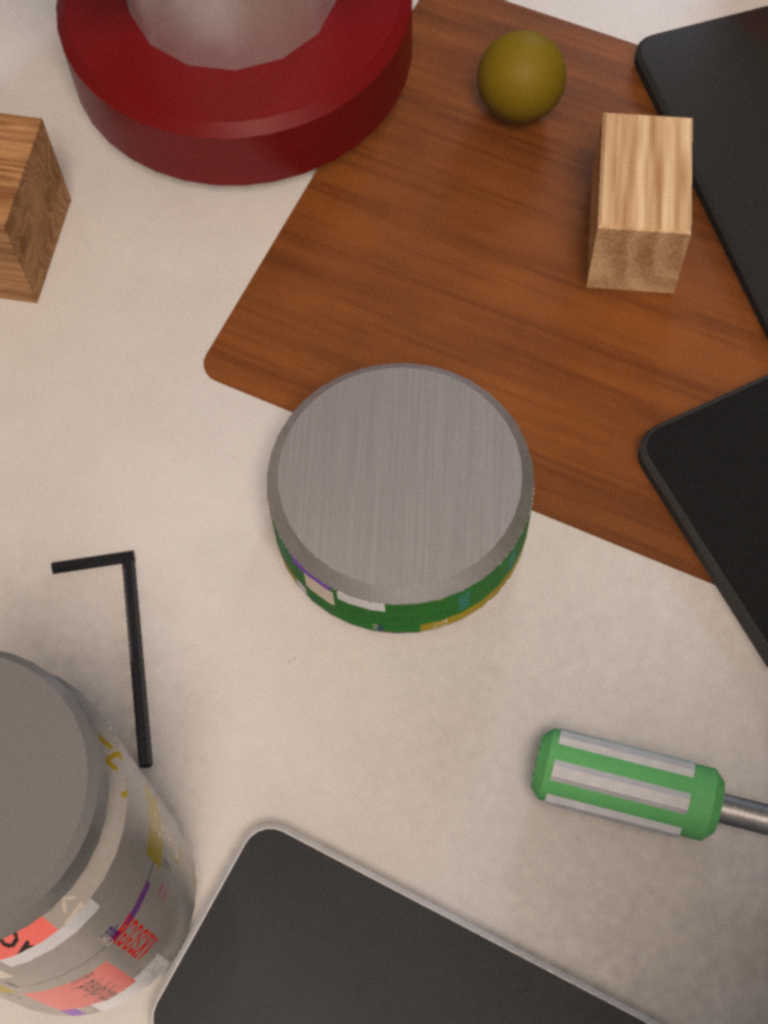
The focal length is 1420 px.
The direct distance between the can at column 400, row 497 and the surface at column 285, row 545 works out to 3.9cm.
The distance from the camera to the ball at column 521, row 76 is 52.0cm.
The range from the camera to the screwdriver at column 638, row 787 is 41.6cm.
The distance separating the ball at column 521, row 76 and the surface at column 722, row 223 is roughly 9.1cm.
Seen from the camera, the can at column 400, row 497 lies at a depth of 44.4cm.
From the lens, the hex key at column 132, row 638 is about 46.0cm away.
Judging by eye, the surface at column 55, row 682 is 31.6cm from the camera.
In the comparison between the surface at column 408, row 59 and the surface at column 745, row 566, the closer to the camera is the surface at column 745, row 566.
